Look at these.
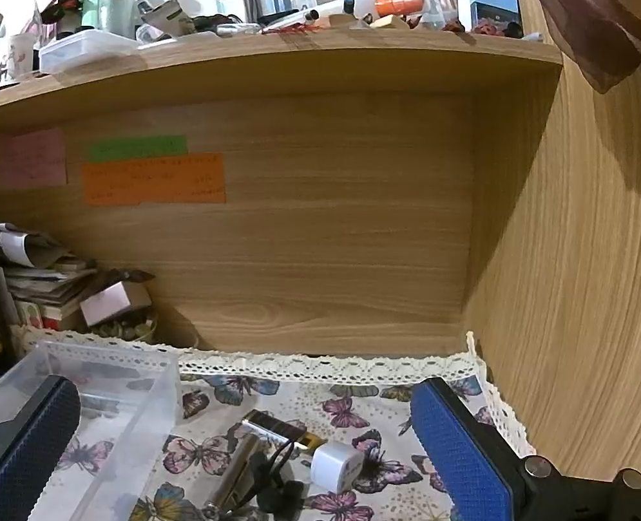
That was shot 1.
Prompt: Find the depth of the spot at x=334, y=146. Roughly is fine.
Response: 18 inches

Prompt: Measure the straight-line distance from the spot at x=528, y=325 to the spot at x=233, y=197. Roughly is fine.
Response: 15 inches

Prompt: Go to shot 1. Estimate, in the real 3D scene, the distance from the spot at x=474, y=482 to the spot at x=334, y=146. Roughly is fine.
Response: 17 inches

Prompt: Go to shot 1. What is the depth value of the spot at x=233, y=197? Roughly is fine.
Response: 19 inches

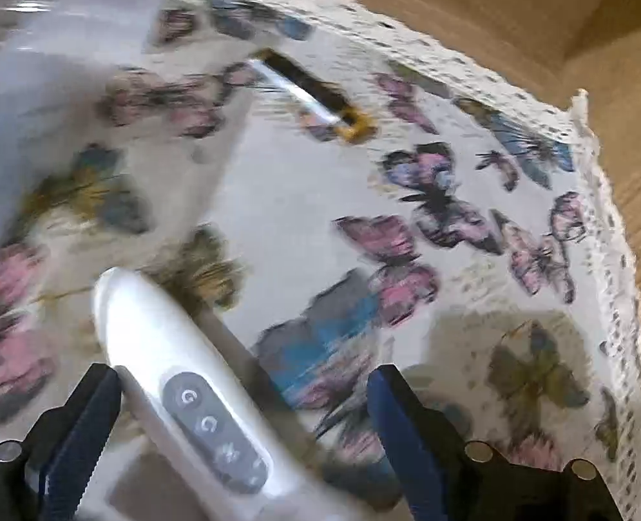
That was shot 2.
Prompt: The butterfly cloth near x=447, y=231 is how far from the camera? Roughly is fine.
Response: 8 inches

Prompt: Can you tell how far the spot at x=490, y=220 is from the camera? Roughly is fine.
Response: 9 inches

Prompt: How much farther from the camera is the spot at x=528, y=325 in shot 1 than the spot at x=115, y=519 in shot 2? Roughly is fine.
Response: 9 inches

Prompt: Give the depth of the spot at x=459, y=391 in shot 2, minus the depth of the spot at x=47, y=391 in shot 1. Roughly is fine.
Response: 3 inches

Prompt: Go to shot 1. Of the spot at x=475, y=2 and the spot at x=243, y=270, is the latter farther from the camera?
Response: yes

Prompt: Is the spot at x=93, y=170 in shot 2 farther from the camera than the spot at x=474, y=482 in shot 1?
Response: yes

